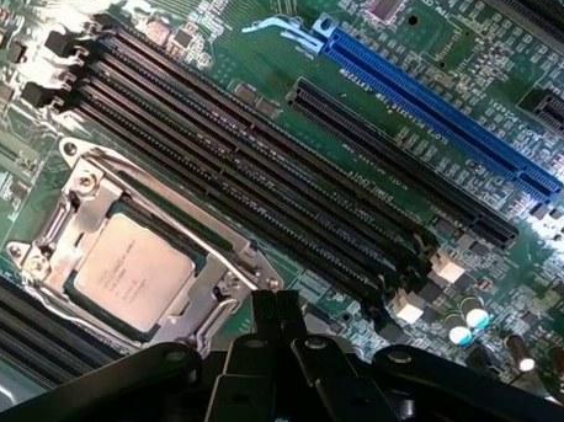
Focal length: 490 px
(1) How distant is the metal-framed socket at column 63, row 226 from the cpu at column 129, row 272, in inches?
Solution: roughly 1.3 inches
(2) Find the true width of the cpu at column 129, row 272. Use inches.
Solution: Around 1.5 inches across.
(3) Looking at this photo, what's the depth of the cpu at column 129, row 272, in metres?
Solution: Roughly 0.188 metres.
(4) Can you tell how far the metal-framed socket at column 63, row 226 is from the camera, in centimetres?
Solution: I'd estimate 19.1 centimetres.
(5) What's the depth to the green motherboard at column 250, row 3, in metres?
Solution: Maybe 0.160 metres.
